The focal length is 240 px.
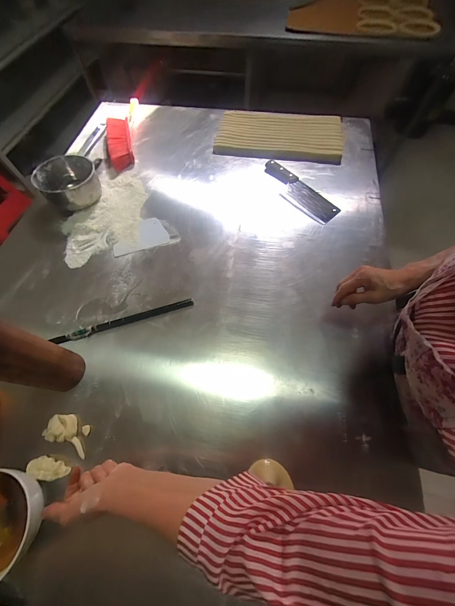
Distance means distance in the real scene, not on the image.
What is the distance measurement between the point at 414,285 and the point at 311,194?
43.7 centimetres

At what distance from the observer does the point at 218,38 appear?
1.297 metres

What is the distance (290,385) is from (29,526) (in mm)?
487

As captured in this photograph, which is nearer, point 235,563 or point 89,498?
point 235,563

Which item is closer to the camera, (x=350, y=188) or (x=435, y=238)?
(x=350, y=188)

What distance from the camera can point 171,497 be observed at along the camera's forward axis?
291 millimetres

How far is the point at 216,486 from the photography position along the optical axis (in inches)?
11.49

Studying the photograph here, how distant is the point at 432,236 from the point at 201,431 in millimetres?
2073

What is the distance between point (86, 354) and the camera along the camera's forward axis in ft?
1.776

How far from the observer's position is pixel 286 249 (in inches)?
25.92

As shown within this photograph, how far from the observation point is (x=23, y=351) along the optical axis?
14.96 inches

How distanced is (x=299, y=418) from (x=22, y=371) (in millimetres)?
492

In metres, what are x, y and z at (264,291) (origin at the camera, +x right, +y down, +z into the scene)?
(0.092, -0.028, 0.604)

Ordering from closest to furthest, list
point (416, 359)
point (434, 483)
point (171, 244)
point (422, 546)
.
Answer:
point (422, 546) < point (416, 359) < point (434, 483) < point (171, 244)

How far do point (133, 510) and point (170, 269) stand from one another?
48.4 centimetres

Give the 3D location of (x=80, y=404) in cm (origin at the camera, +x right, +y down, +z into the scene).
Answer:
(-30.2, 20.9, 49.9)

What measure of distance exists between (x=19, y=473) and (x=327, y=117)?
4.333ft

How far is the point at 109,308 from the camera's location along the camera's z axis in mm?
595

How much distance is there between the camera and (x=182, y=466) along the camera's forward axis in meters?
0.448

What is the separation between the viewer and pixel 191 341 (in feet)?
1.807

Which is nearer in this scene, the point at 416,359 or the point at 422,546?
the point at 422,546

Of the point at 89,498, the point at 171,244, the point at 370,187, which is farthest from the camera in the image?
the point at 370,187

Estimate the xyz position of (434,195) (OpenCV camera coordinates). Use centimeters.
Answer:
(146.0, -76.1, 171.8)
